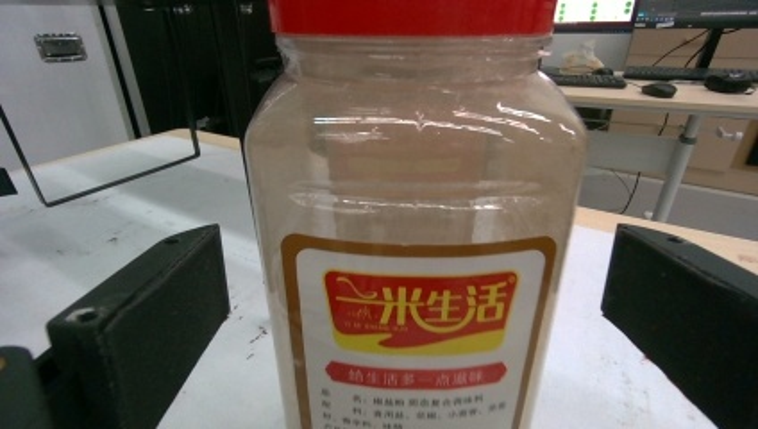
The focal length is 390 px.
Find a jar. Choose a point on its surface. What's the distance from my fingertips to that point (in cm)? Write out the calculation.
Where the fingertips would meet: pixel (409, 236), depth: about 11.2 cm
Jar: pixel (412, 235), depth: about 7.3 cm
Ahead = object depth - fingertip depth = 7.3 - 11.2 = -3.9 cm
Right of the fingertips: about -0.3 cm
Down from the fingertips: about -0.3 cm
Total distance = sqrt(ahead^2 + right^2 + down^2) = sqrt((-3.9)^2 + (-0.3)^2 + (-0.3)^2) = 3.9 cm
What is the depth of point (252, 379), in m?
0.225
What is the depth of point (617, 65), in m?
1.943
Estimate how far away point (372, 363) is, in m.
0.085
